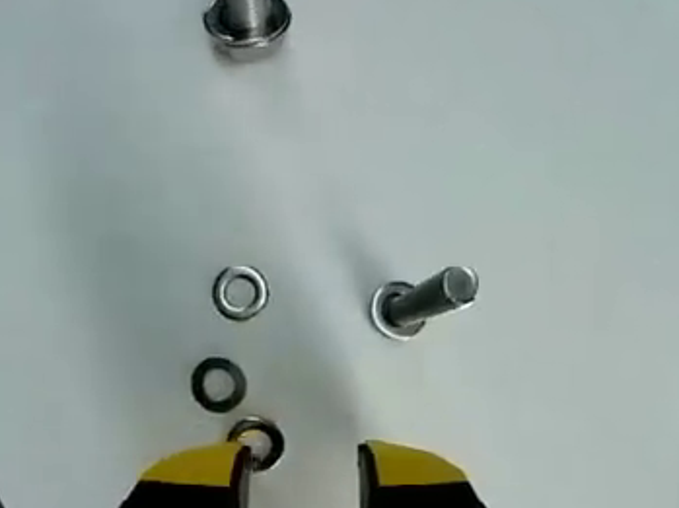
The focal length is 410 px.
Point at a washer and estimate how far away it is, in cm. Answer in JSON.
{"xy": [207, 364], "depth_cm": 13.5}
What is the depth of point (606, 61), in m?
0.164
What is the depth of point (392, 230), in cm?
14.4
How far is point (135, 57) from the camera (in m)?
0.163
